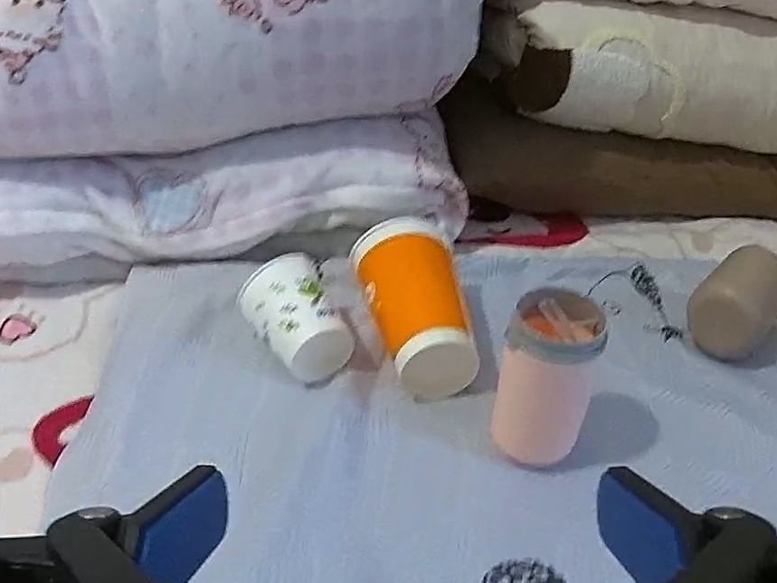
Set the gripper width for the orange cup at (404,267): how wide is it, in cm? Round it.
7cm
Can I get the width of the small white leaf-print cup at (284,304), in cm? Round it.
6cm
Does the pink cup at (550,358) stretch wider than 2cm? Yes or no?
yes
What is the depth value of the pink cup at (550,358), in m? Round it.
0.39m
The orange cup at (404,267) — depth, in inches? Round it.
20in
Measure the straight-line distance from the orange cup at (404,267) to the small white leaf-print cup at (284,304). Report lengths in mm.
97mm
